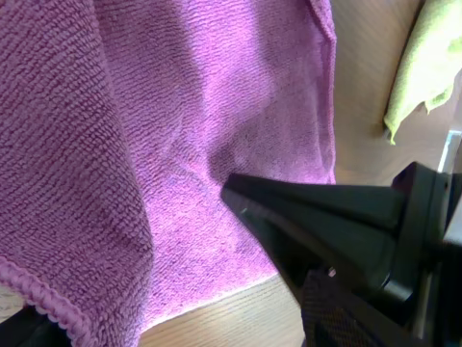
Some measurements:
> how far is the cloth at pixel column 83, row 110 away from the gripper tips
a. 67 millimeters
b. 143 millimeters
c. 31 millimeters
a.
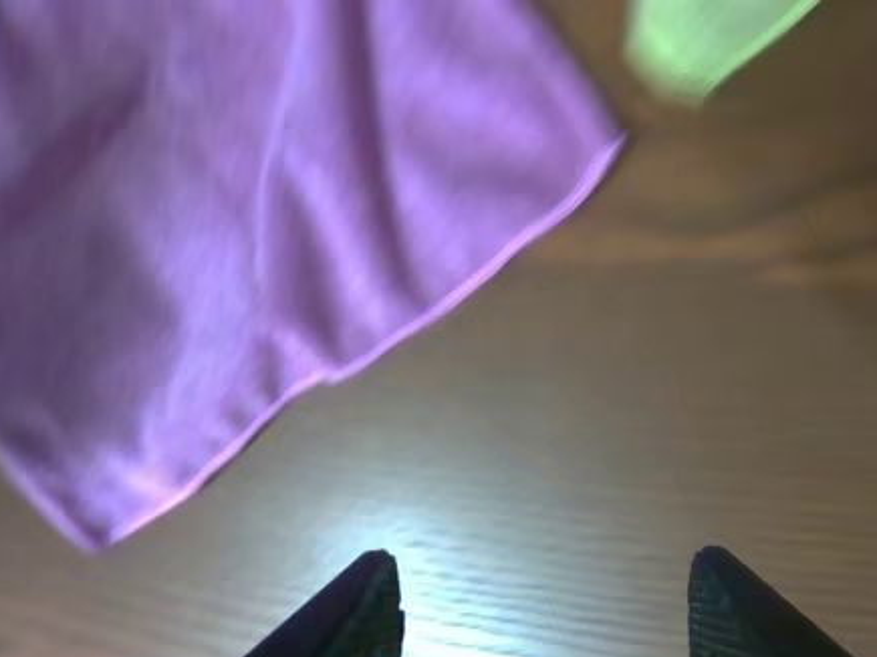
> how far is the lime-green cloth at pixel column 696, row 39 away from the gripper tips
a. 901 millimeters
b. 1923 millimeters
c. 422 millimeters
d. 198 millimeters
d.
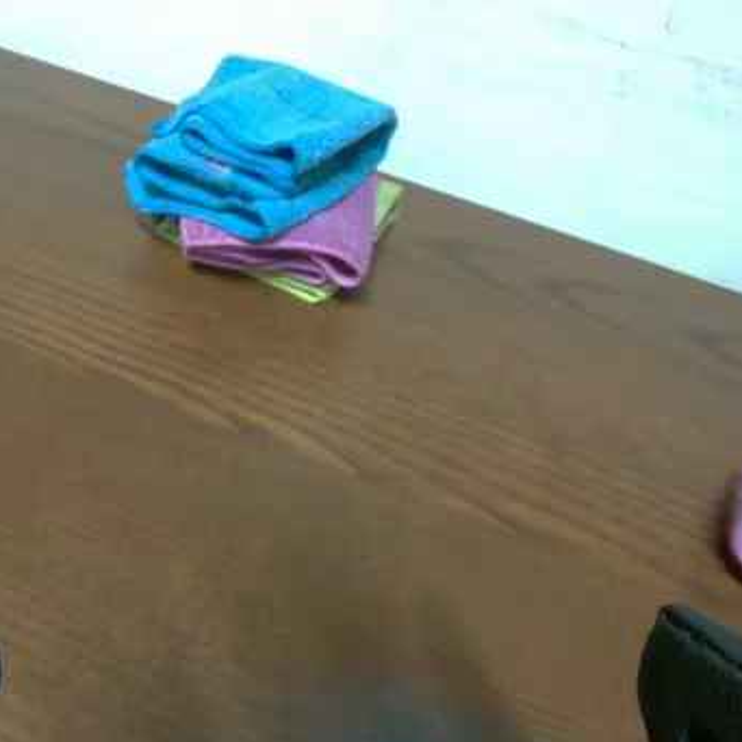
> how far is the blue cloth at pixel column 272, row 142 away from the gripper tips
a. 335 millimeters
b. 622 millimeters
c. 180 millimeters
a.
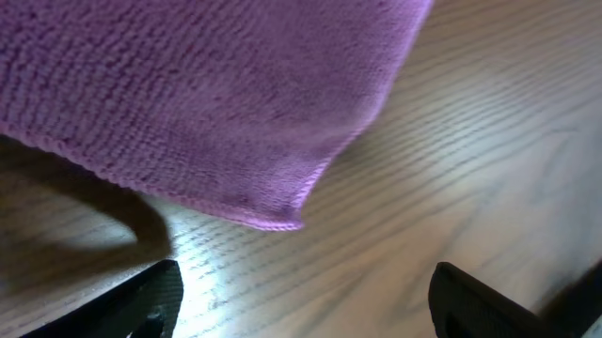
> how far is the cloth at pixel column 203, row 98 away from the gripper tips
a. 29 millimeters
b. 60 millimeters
b.
